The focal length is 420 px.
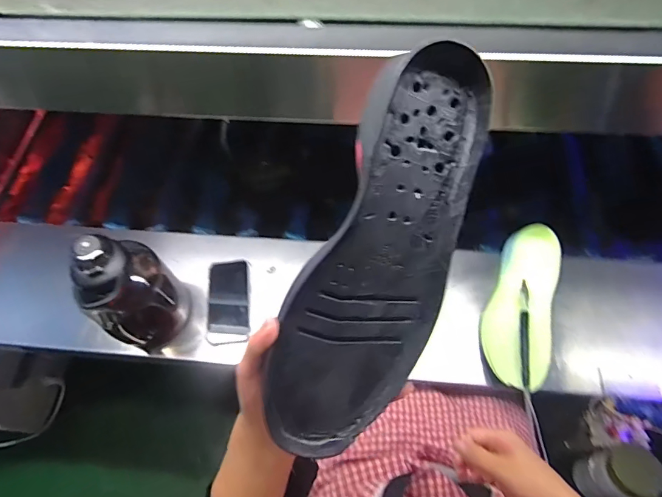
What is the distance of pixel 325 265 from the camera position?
0.319 m

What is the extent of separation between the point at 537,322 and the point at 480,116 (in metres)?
0.477

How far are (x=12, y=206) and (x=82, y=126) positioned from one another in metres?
0.266

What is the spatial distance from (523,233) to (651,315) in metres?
0.252

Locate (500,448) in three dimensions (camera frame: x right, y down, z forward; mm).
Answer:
(177, 209, 441)

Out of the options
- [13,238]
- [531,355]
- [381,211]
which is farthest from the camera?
[13,238]

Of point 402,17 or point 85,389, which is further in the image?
point 85,389

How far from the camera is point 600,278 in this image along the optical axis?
0.744m

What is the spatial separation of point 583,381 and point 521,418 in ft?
0.383

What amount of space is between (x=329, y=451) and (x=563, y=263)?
591 millimetres

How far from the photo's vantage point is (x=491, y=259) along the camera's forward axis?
0.777 metres

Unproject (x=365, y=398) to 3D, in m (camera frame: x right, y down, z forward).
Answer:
(0.026, 0.115, 0.324)

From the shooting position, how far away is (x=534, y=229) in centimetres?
74.3

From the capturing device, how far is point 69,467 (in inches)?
53.09

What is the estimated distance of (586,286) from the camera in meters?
0.725

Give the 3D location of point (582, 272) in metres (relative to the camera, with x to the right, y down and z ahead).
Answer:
(0.439, 0.042, 0.737)

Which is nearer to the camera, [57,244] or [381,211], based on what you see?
[381,211]

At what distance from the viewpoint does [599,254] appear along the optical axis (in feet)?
2.810

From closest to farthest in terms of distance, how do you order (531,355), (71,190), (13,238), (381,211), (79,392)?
(381,211) → (531,355) → (13,238) → (71,190) → (79,392)

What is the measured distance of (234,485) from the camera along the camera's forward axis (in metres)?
0.345

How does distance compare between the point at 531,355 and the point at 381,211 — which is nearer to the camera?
the point at 381,211

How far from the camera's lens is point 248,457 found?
0.348 meters

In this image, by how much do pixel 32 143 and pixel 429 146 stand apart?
1161 mm
